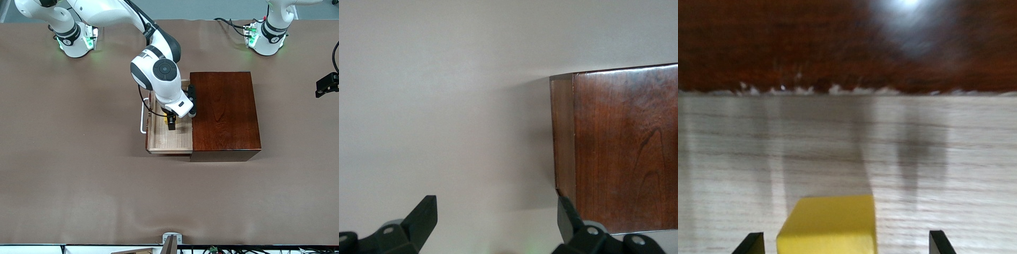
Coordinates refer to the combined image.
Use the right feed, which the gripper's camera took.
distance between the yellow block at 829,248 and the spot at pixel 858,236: 1.5 cm
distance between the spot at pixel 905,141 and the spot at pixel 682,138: 13.9 cm
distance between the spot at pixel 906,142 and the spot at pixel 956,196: 4.8 cm
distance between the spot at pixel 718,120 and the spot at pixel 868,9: 13.2 cm
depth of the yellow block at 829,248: 12.7 cm
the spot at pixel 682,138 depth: 18.1 cm
